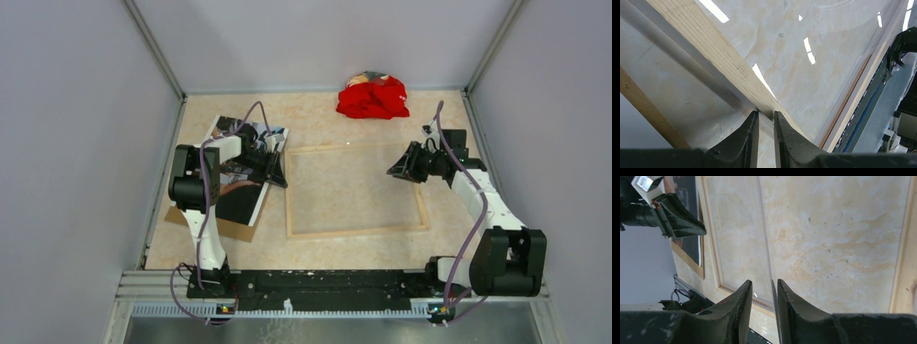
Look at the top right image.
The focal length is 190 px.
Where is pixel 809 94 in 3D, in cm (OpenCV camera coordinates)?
(4.9, 1.2, 23.1)

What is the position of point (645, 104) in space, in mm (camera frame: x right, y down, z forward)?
(-64, 10, 97)

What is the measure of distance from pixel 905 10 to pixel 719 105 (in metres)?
0.512

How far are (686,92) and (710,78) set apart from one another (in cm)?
1.8

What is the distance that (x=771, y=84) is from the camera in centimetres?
17.3

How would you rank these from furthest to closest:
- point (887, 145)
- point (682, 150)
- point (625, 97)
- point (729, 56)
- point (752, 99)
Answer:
1. point (887, 145)
2. point (752, 99)
3. point (729, 56)
4. point (625, 97)
5. point (682, 150)

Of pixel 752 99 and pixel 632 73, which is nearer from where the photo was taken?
pixel 632 73

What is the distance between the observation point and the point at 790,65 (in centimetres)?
18.6

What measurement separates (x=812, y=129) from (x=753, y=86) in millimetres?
163

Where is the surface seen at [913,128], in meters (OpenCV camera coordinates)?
(2.460, 0.757, 3.220)

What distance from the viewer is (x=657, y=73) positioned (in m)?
0.100

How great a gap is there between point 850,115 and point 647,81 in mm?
377

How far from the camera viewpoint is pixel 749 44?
0.141 m

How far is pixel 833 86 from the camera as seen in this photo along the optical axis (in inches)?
10.99

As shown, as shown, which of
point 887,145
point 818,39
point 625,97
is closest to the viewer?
point 625,97

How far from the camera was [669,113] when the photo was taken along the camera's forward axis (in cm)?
11.0

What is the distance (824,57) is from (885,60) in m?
0.319

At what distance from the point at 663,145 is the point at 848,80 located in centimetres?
28.6

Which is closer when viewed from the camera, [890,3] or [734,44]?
[734,44]

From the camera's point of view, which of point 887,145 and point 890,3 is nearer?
point 890,3

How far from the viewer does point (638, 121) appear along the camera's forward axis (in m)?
0.094

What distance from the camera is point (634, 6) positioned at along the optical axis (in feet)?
0.281

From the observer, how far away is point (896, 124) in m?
0.915
